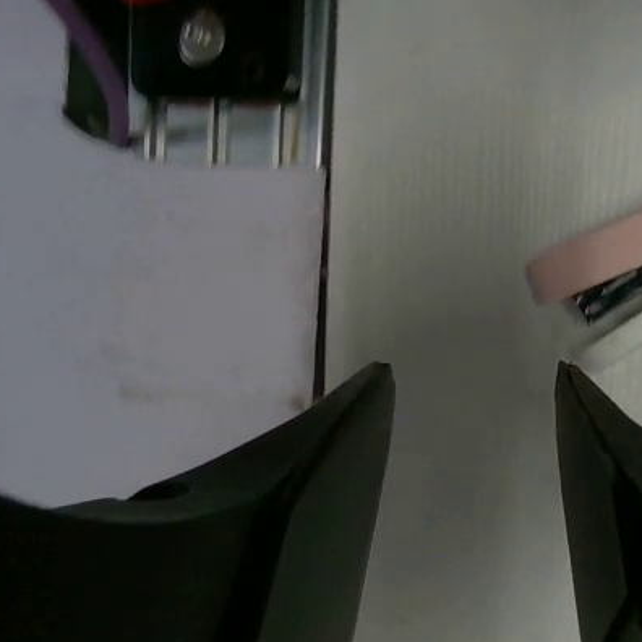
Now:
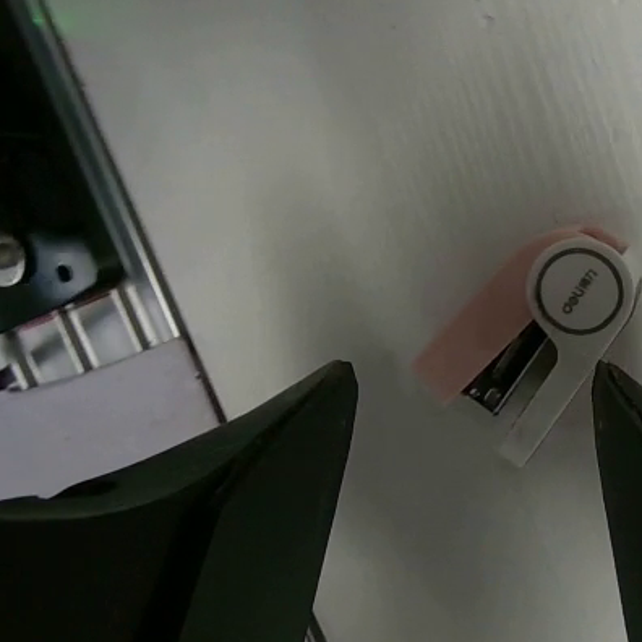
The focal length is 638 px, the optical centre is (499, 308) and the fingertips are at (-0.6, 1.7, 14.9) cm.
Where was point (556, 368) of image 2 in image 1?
out of view
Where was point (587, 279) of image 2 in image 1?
out of view
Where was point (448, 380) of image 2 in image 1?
[557, 285]
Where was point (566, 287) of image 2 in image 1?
out of view
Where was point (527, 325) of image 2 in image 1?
out of view
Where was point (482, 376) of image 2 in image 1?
[592, 290]
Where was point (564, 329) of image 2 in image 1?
out of view
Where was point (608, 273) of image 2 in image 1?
out of view
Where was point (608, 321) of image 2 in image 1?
out of view
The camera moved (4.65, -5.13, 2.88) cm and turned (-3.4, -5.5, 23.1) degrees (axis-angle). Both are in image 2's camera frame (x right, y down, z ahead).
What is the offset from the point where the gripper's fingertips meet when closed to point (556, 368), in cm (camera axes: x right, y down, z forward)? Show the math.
Same point in image 1: out of view, so can't triangulate
Estimated depth: about 15.9 cm
Right of the camera = (x - centre x) * depth / focal length = (556 - 499) * 15.9 / 638 = 1.4 cm
Down from the camera = (y - centre y) * depth / focal length = (368 - 308) * 15.9 / 638 = 1.5 cm
From the fingertips = (right, down, depth) - fingertips = (1.4, 1.5, 15.9) - (-0.6, 1.7, 14.9) = (2.0, -0.2, 1.0) cm
Between the fingers? maybe
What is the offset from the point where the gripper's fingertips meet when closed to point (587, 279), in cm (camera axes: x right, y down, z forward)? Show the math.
Same point in image 1: out of view, so can't triangulate
Estimated depth: about 15.2 cm
Right of the camera = (x - centre x) * depth / focal length = (587 - 499) * 15.2 / 638 = 2.1 cm
Down from the camera = (y - centre y) * depth / focal length = (279 - 308) * 15.2 / 638 = -0.7 cm
From the fingertips = (right, down, depth) - fingertips = (2.1, -0.7, 15.2) - (-0.6, 1.7, 14.9) = (2.7, -2.4, 0.3) cm
Between the fingers? no
